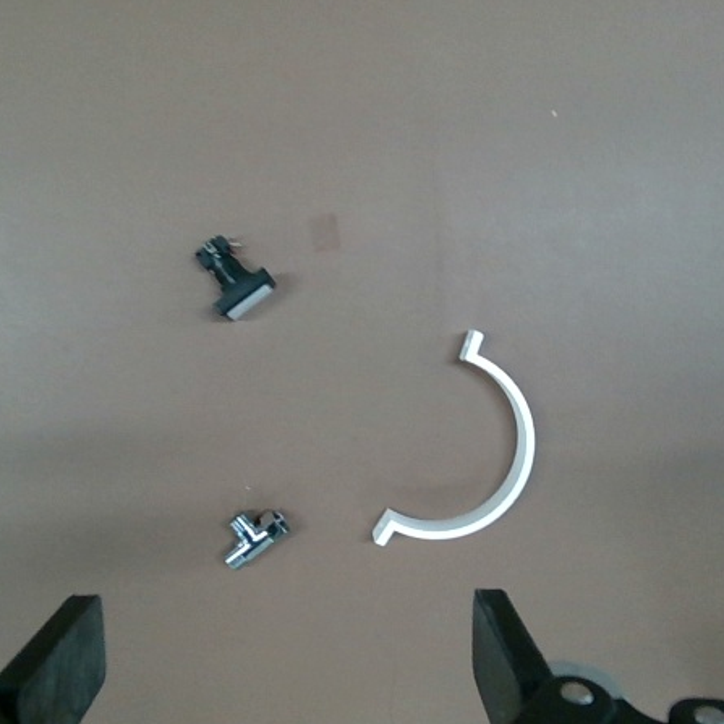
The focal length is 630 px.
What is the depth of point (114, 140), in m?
0.51
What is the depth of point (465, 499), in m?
0.54
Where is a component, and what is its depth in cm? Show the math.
Position in the image: (245, 289)
Edge pixels: (201, 249), (255, 303)
Size in pixels = sqrt((255 - 201)^2 + (303 - 249)^2) = 76 px
Physical size ≈ 6.3 cm
Distance = focal length * physical size / size in pixels = 630 * 6.3 / 76 = 52.2 cm
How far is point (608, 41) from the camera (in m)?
0.51
